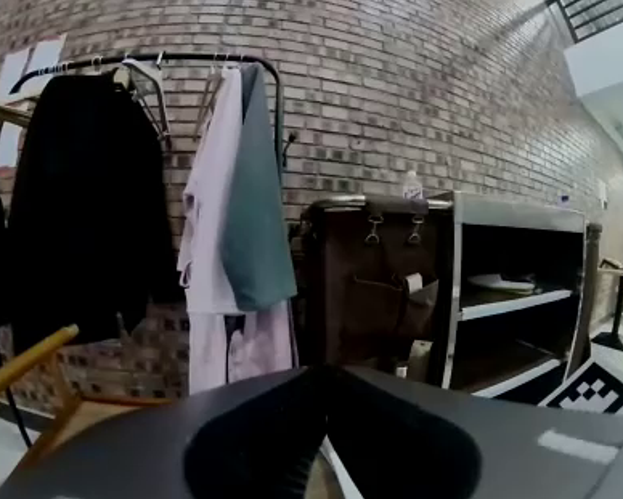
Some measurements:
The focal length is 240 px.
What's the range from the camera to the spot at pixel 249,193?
Around 409mm
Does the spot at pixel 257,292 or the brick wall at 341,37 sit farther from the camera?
The brick wall at 341,37
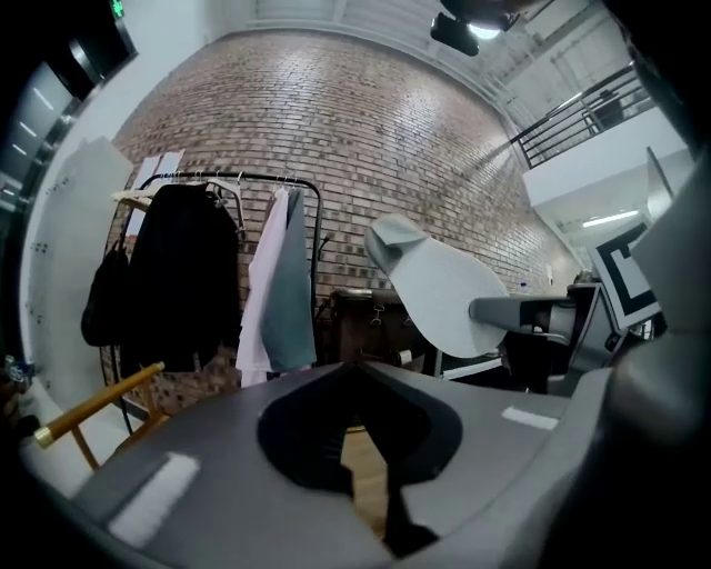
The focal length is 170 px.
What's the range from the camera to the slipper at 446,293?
Around 184mm
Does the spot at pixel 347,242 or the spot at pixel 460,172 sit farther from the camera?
The spot at pixel 460,172
